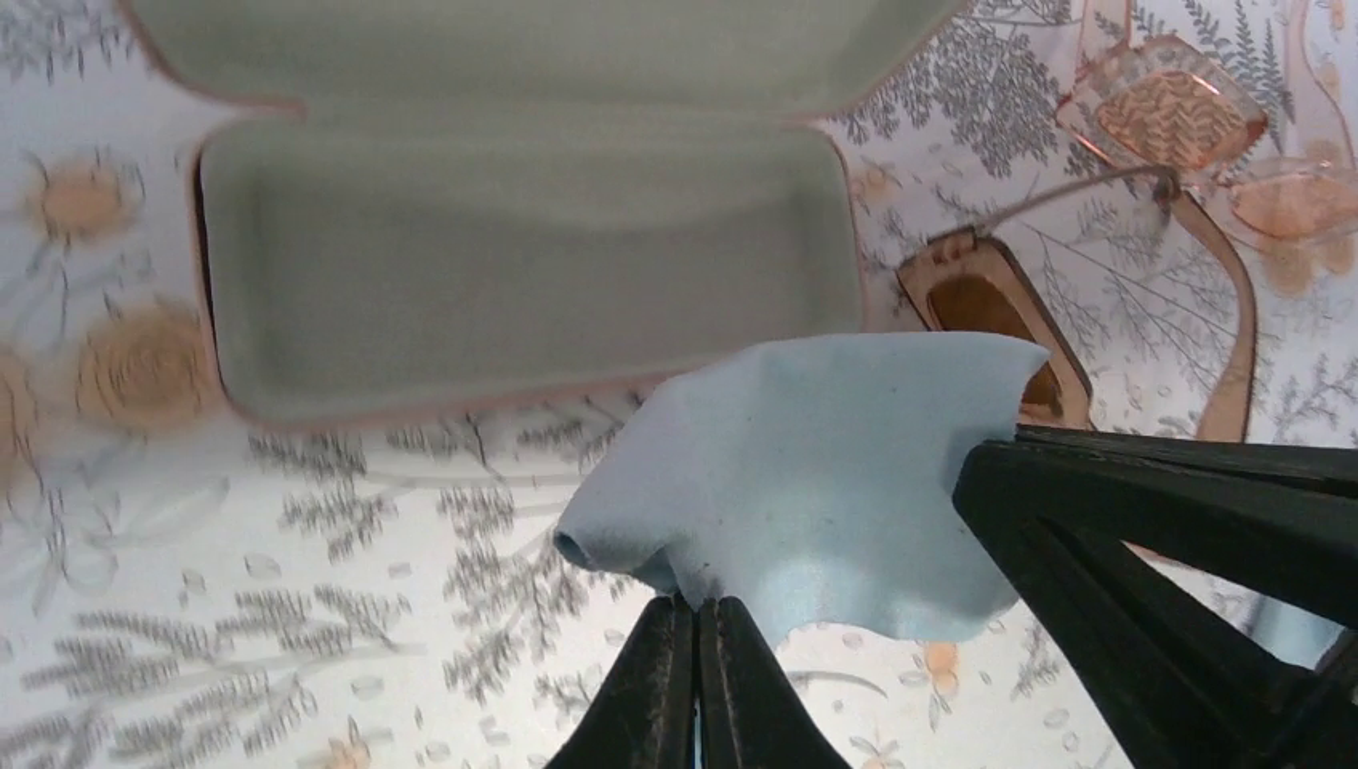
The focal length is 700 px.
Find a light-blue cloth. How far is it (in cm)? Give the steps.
Position in the image: (766, 492)
Opposite edges: (798, 341), (805, 624)
Size in the image = sqrt((805 - 798)**2 + (624 - 341)**2) = 283 px
Physical size ~ 5.2 cm
Depth = focal length * physical size / size in the image = 700 * 5.2 / 283 = 12.9 cm
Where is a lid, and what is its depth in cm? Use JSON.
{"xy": [785, 56], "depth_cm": 17.2}
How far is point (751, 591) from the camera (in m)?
0.118
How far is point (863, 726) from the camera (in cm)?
21.3
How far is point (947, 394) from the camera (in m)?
0.127
